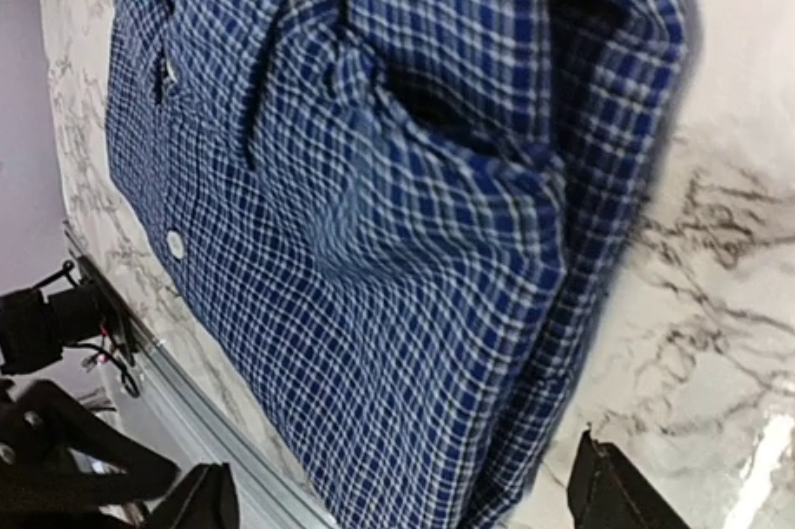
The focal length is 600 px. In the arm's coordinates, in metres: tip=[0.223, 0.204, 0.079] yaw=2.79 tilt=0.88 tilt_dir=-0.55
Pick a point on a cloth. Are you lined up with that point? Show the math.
Cloth: at (387, 104)
Where the gripper would land if lowered straight down: (605, 348)
Gap right in the picture ≈ -0.024 m
Gap up in the picture ≈ 0.060 m
Picture right, in the arm's axes = (cos(yaw), sin(yaw)) = (cos(2.79), sin(2.79)) = (-0.939, 0.344)
Picture up, in the arm's axes = (-sin(yaw), cos(yaw)) = (-0.344, -0.939)
Move = gap right * picture right + gap up * picture up = -0.024 * (-0.939, 0.344) + 0.060 * (-0.344, -0.939) = (0.002, -0.065) m
New position = tip + move = (0.223, 0.204) + (0.002, -0.065) = (0.225, 0.139) m
Length of the move = sqrt(0.002^2 + (-0.065)^2) = 0.065 m
Lined up (within 0.02 m)? 0.065 >= 0.02, so no
